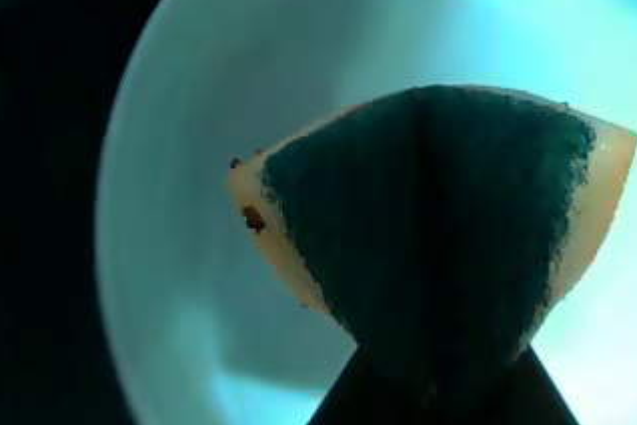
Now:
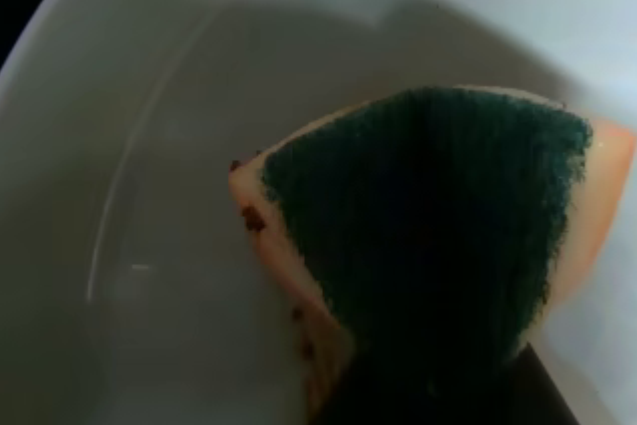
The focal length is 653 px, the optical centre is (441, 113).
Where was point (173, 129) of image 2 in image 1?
[235, 63]
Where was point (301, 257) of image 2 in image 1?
on the gripper
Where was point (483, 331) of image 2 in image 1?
on the gripper
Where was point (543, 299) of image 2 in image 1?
on the gripper
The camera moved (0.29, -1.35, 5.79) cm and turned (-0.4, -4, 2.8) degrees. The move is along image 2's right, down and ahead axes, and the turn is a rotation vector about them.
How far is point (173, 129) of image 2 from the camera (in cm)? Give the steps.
Match in image 1: (235, 63)
Lens distortion: small
Without the rotation = (235, 63) rotated by (0.4, 4, -2.8) degrees = (282, 68)
Shift in x = 282 − 173 = 109 px
Pixels from centre = 282 − 441 = -159 px
Depth = (focal length × move right − pixels from centre × move ahead) ÷ shift = (653 × 0.29 − (-159) × 5.79) ÷ 109 = (189.37 − (-920.61)) ÷ 109 = 1109.98 ÷ 109 = 10.2 cm
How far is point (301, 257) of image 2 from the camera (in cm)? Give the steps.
Match in image 1: it moves with the camera, so can't triangulate
Estimated depth ≈ 7.8 cm
